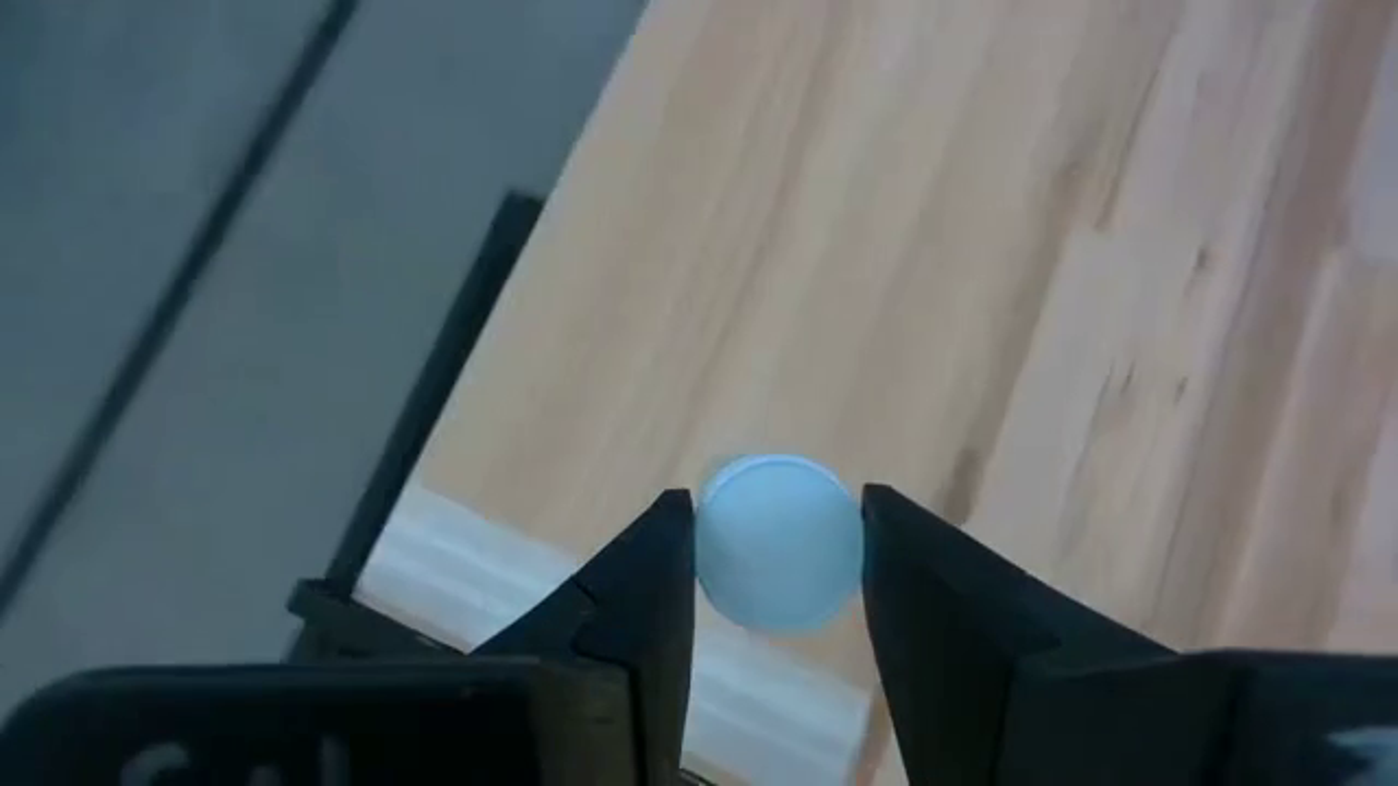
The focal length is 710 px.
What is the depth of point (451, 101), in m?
1.498
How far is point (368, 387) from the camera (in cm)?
138.8
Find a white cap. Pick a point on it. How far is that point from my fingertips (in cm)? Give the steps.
Where the fingertips would meet: at (772, 523), depth ≈ 11.0 cm
White cap: at (778, 525), depth ≈ 10.4 cm
Ahead = object depth - fingertip depth = 10.4 - 11.0 = -0.6 cm
Right of the fingertips ≈ 0.0 cm
Down from the fingertips ≈ -0.1 cm
Straight-line distance = sqrt(ahead^2 + right^2 + down^2) = sqrt((-0.6)^2 + 0.0^2 + (-0.1)^2) = 0.6 cm
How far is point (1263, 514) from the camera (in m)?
0.359
